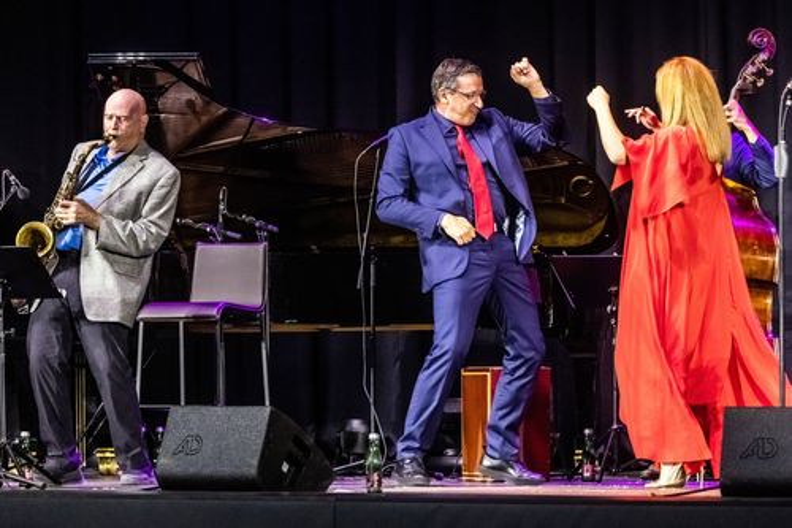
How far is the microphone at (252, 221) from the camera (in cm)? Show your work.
Edge pixels: (226, 212), (278, 232)
Actual span across the line of sight: about 30.5 cm
Span in the image = sqrt((278 - 226)^2 + (232 - 212)^2) = 56 px
Focal length: about 2440 px
Distance from the camera = focal length * actual span / span in the image = 2440 * 30.5 / 56 = 1328.9 cm
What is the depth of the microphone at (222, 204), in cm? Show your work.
Edge pixels: (223, 185), (221, 229)
Actual span across the line of sight: about 24.0 cm
Span in the image = sqrt((223 - 221)^2 + (229 - 185)^2) = 44 px
Distance from the camera = focal length * actual span / span in the image = 2440 * 24.0 / 44 = 1330.9 cm
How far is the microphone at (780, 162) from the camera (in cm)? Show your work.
Edge pixels: (780, 140), (781, 179)
Actual span across the line of sight: about 13.7 cm
Span in the image = sqrt((781 - 780)^2 + (179 - 140)^2) = 39 px
Distance from the camera = focal length * actual span / span in the image = 2440 * 13.7 / 39 = 857.1 cm
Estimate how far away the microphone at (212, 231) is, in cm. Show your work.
Edge pixels: (175, 218), (239, 240)
Actual span across the line of sight: about 36.5 cm
Span in the image = sqrt((239 - 175)^2 + (240 - 218)^2) = 68 px
Distance from the camera = focal length * actual span / span in the image = 2440 * 36.5 / 68 = 1309.7 cm
